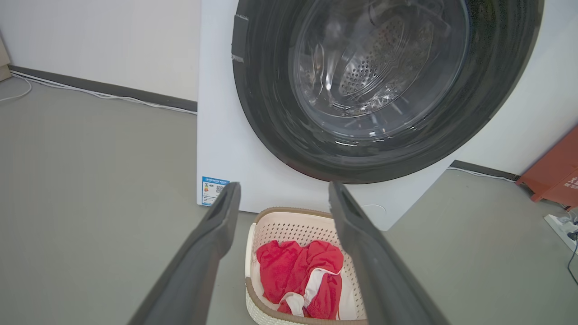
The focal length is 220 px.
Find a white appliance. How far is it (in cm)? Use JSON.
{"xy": [372, 133], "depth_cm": 47.1}
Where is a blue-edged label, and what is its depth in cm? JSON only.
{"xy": [213, 184], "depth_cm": 56.2}
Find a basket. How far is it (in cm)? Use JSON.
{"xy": [304, 226], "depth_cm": 55.5}
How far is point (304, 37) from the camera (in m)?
0.379
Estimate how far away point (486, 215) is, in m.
0.931
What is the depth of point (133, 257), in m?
0.479
